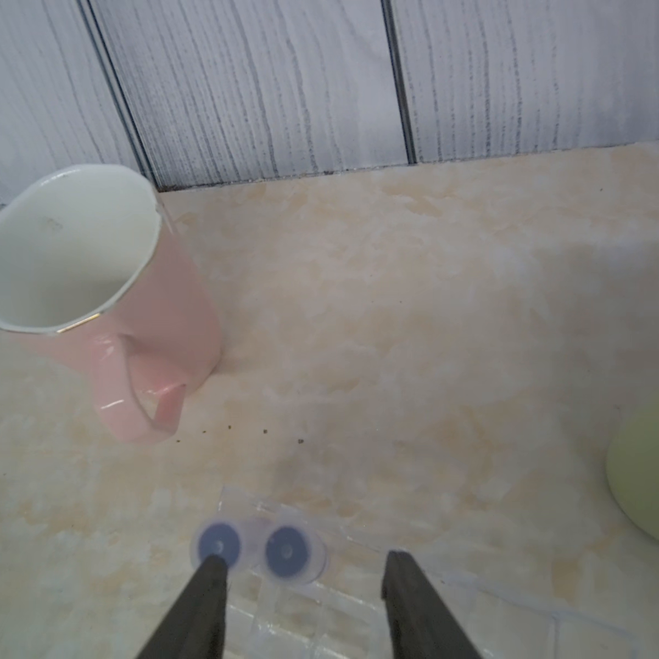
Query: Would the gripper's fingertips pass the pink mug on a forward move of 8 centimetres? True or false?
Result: False
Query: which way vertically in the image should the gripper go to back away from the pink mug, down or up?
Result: Down
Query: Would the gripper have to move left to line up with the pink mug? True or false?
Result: True
